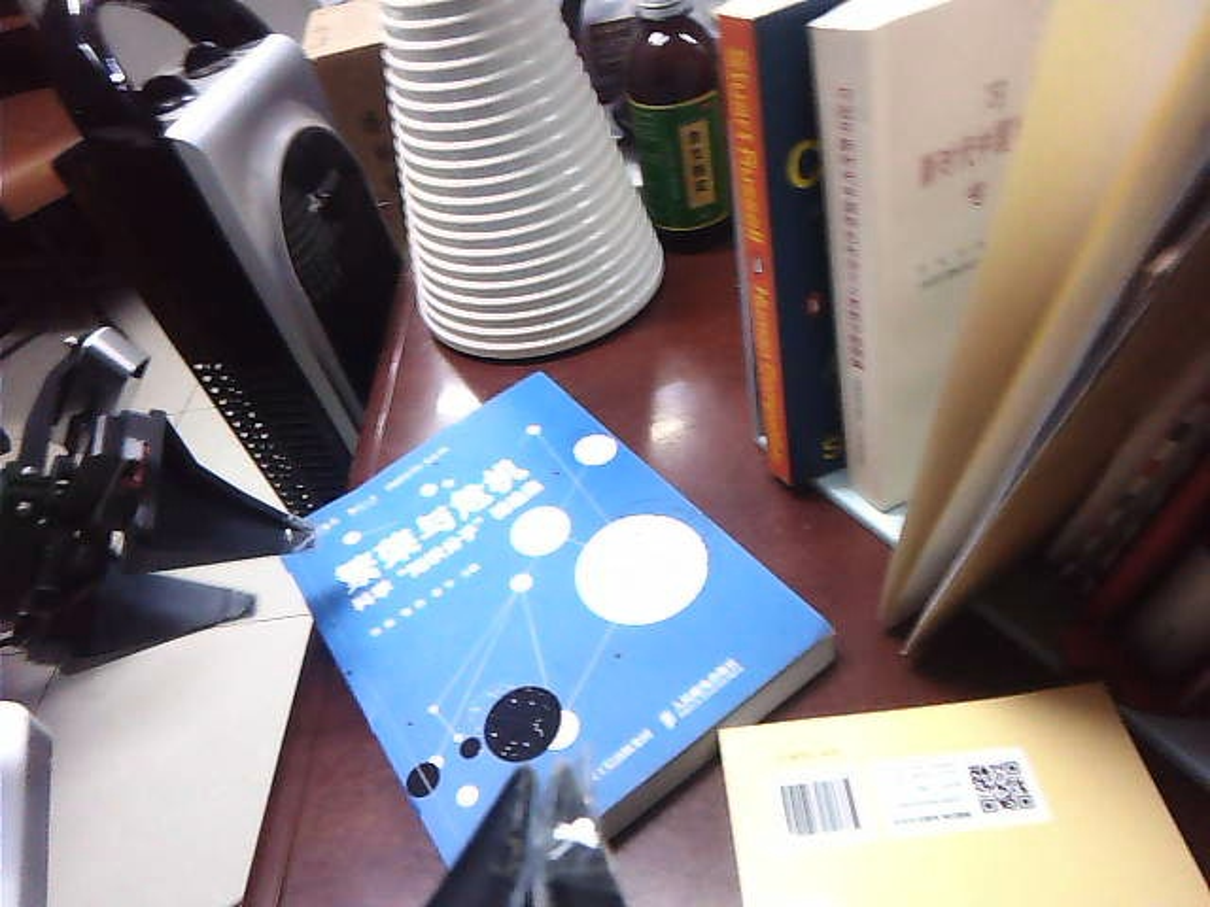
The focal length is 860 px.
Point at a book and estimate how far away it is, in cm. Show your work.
Pixel: (522, 599)
Edges: (372, 731), (706, 516)
Apparent size = sqrt((706 - 372)**2 + (731 - 516)**2) = 397 px
True size ~ 17.5 cm
Depth = focal length * true size / apparent size = 860 * 17.5 / 397 = 37.9 cm
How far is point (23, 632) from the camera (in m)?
0.330
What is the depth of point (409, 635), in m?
0.392
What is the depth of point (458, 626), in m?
0.390
